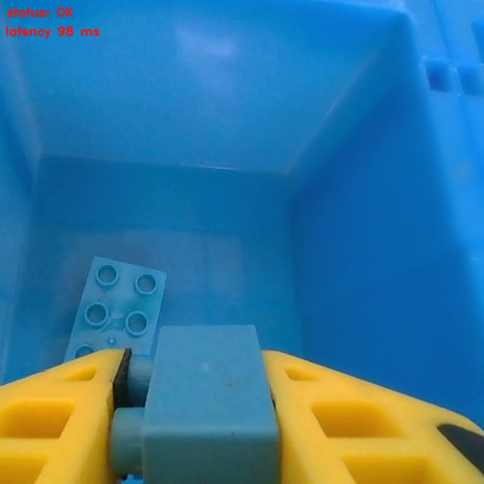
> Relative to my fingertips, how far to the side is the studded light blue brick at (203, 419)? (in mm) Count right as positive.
2
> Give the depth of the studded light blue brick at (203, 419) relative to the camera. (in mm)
67
